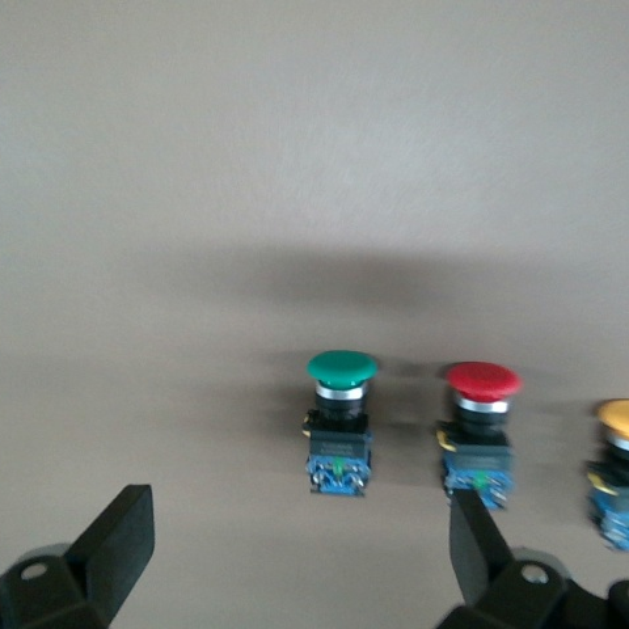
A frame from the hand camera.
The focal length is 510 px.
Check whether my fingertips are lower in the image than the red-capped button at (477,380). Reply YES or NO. YES.
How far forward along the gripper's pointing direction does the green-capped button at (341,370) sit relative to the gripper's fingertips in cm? 11.6 centimeters in the pointing direction.
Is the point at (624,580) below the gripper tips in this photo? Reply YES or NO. YES.
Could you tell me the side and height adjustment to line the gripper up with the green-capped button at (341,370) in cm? Jog 1.3 centimeters to the right and 1.7 centimeters up.
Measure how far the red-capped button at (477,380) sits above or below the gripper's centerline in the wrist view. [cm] Go 1.2 centimeters up.
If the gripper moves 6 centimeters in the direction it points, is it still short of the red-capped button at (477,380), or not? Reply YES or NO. YES
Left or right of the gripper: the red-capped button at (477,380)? Looks like right.
